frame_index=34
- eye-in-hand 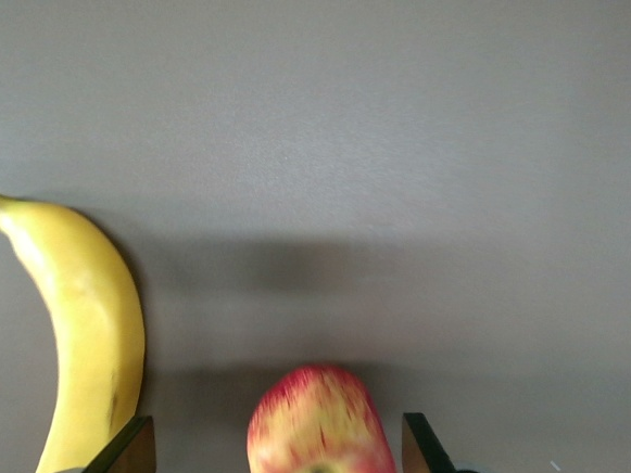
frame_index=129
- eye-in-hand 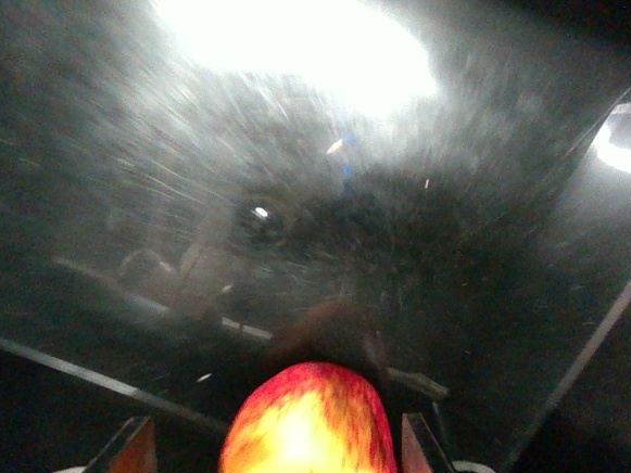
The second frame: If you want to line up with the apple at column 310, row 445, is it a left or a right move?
From what I can see, right.

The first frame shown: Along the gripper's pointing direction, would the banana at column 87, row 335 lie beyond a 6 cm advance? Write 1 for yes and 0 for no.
0

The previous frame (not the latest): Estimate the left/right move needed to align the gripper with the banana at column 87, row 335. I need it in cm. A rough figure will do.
Roughly 10 cm left.

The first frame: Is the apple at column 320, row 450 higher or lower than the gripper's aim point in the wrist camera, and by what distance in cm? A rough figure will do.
2 cm down in the tool frame.

